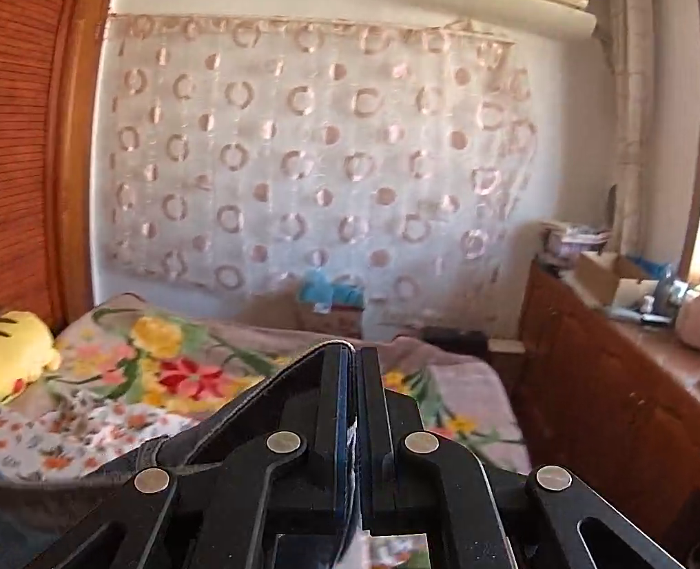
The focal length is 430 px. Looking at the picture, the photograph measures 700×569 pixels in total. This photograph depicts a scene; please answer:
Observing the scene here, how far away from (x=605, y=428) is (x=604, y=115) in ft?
5.181

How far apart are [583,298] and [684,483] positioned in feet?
2.935

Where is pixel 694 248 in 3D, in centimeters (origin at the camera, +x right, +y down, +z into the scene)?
(133.8, -11.1, 130.3)

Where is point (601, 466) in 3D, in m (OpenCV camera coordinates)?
(0.862, 0.646, 1.235)

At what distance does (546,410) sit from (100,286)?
2.458 m

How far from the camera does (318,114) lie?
1991 mm

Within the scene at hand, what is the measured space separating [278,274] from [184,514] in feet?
7.188

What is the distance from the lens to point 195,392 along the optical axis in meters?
1.115

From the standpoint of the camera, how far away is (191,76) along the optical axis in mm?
1932

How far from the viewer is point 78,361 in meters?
1.054

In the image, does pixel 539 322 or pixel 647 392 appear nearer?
pixel 647 392

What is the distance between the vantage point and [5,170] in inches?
36.60

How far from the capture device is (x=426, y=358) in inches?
59.45

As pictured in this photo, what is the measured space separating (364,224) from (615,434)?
58.32 inches

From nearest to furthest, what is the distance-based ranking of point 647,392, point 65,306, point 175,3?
point 647,392
point 65,306
point 175,3

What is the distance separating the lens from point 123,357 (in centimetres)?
117.0

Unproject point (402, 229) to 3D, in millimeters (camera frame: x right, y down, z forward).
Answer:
(256, -268, 2132)

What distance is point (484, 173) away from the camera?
202.0 centimetres

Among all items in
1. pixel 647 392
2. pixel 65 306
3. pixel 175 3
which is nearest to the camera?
pixel 647 392

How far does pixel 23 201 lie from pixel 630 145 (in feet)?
7.803

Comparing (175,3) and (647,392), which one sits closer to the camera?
(647,392)

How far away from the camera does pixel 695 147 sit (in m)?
1.288

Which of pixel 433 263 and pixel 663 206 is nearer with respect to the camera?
pixel 663 206
